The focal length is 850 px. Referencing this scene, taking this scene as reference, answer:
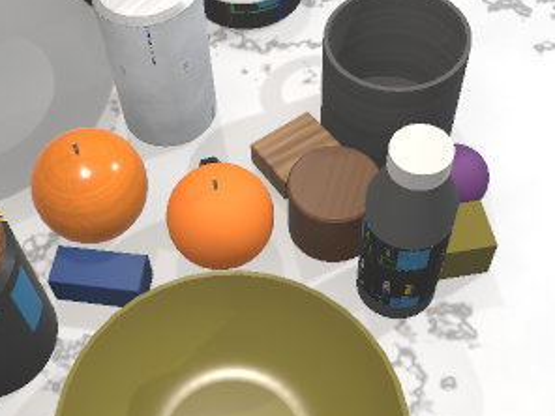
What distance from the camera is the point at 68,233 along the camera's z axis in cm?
51.1

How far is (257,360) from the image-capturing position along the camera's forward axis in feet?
1.621

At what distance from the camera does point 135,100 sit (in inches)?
21.59

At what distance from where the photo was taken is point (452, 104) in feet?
1.762

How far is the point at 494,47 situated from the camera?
62.9 cm

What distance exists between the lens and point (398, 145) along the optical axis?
1.363 ft

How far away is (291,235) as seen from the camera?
1.772 ft

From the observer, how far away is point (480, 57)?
24.59 inches

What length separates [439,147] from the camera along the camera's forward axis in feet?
1.359
